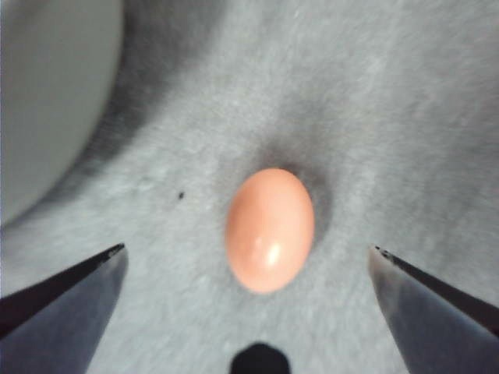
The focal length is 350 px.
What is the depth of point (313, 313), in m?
0.185
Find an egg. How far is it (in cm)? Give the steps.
Position in the image: (269, 229)
Endpoints: (269, 168), (269, 291)
Size in pixels = 291 − 168 = 123 px
Real size ≈ 5.7 cm
Distance = focal length × real size / size in pixels = 350 × 5.7 / 123 = 16.2 cm
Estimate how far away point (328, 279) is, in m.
0.186
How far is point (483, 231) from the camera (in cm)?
18.0
